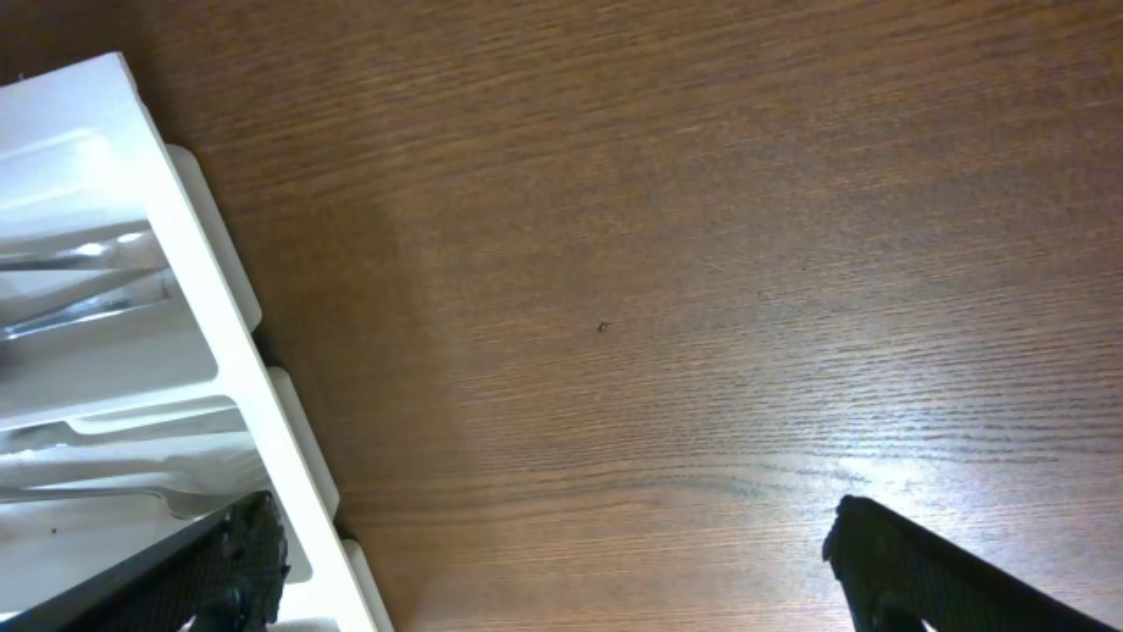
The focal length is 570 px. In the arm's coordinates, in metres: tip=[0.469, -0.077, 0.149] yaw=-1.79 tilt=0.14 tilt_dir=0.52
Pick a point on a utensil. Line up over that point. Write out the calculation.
Utensil: pixel (188, 506)
Where the gripper would land: (594, 278)
Gap right in the image: about -0.211 m
Gap up in the image: about -0.129 m
Image right, in the arm's axes = (cos(yaw), sin(yaw)) = (cos(-1.79), sin(-1.79)) = (-0.217, -0.976)
Image up, in the arm's axes = (-sin(yaw), cos(yaw)) = (0.976, -0.217)
Move = gap right * image right + gap up * image up = -0.211 * (-0.217, -0.976) + (-0.129) * (0.976, -0.217) = (-0.080, 0.234) m
Target = tip + move = (0.469, -0.077) + (-0.080, 0.234) = (0.389, 0.157) m
Distance to move = sqrt((-0.080)^2 + 0.234^2) = 0.247 m
Lined up to begin with (within 0.02 m)? 0.247 >= 0.02, so no
